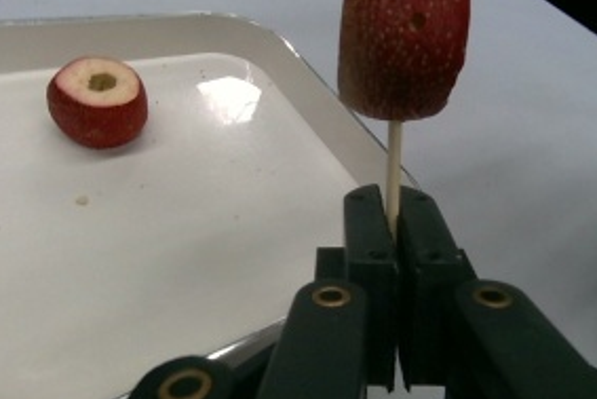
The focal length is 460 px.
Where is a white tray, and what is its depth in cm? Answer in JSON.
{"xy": [89, 262], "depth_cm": 13.2}
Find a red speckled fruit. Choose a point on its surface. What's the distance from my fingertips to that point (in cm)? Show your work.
Where the fingertips would meet: pixel (376, 229), depth ~ 11.4 cm
Red speckled fruit: pixel (95, 98), depth ~ 14.9 cm
Ahead = object depth - fingertip depth = 14.9 - 11.4 = 3.5 cm
Right of the fingertips ~ -8.9 cm
Down from the fingertips ~ -4.0 cm
Distance = sqrt(ahead**2 + right**2 + down**2) = sqrt(3.5**2 + (-8.9)**2 + (-4.0)**2) = 10.4 cm
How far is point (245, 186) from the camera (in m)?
0.168
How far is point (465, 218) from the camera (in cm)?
19.4
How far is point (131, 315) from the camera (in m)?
0.126
